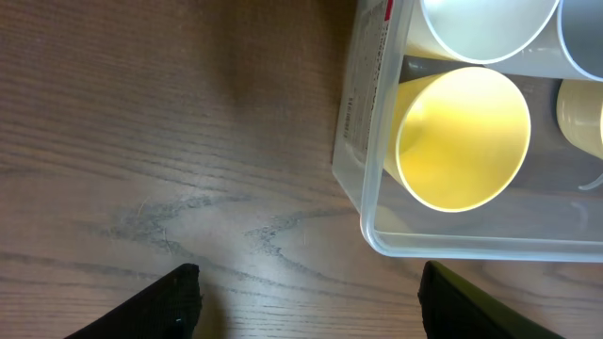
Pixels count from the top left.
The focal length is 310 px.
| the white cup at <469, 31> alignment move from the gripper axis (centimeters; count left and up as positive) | -8.2, 6.8 |
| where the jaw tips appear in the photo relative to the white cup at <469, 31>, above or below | below |
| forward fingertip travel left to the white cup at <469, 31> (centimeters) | 9.3 |
